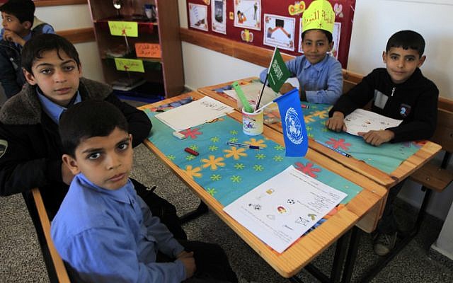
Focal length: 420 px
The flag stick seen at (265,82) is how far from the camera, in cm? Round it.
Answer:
127cm or so.
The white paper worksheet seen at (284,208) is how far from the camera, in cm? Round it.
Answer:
97cm or so.
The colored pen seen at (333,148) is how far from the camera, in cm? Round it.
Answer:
119cm or so.
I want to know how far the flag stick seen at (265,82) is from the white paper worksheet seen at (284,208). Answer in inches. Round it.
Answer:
Approximately 17in.
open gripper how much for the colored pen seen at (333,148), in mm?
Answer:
Approximately 10mm.
